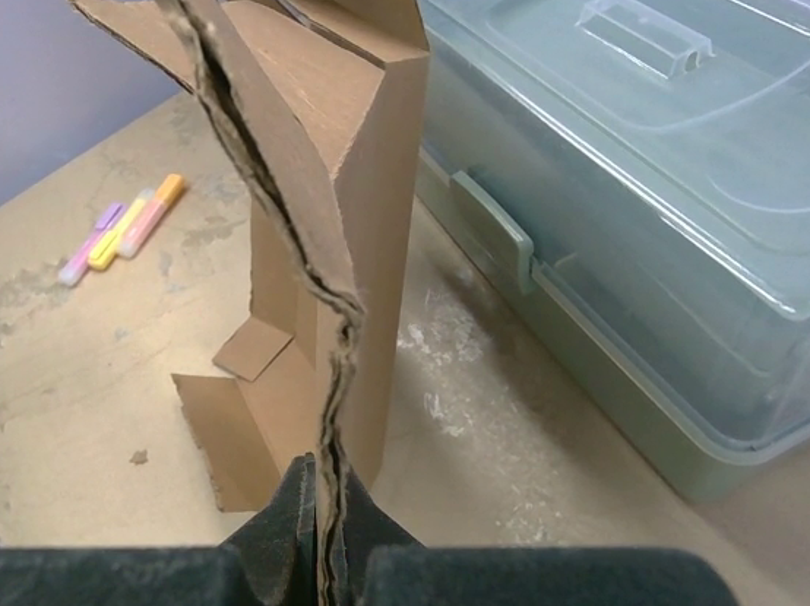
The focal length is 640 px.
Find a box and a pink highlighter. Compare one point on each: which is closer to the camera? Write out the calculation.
Box: pixel (682, 135), depth ≈ 31.3 cm
Pink highlighter: pixel (75, 269), depth ≈ 70.1 cm
Comparison: 31.3 < 70.1
Answer: box
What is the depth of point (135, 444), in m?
0.557
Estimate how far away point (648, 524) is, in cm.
41.5
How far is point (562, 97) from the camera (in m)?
0.354
